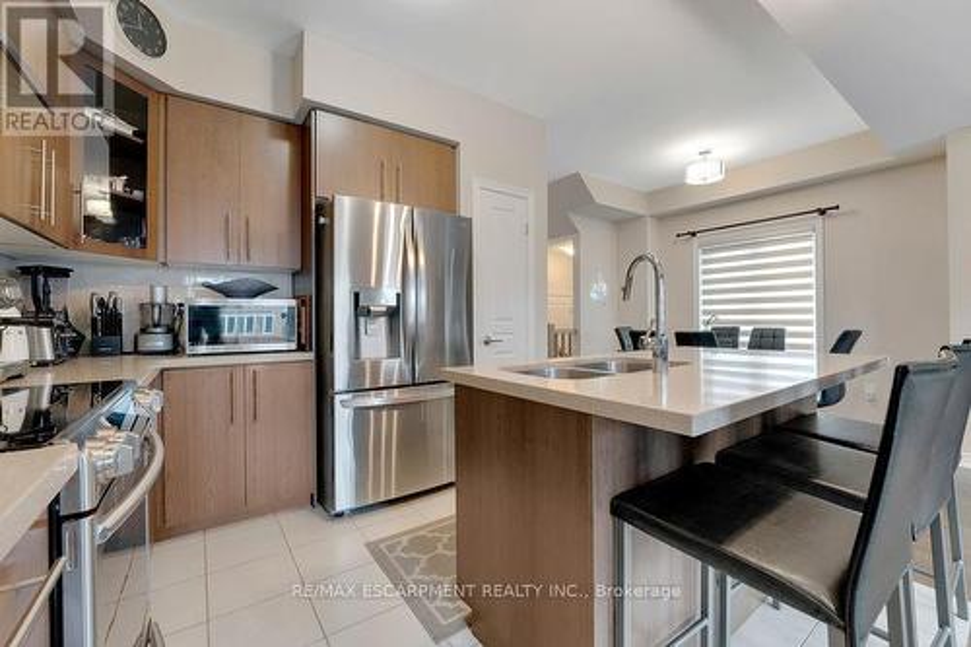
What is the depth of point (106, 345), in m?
2.271
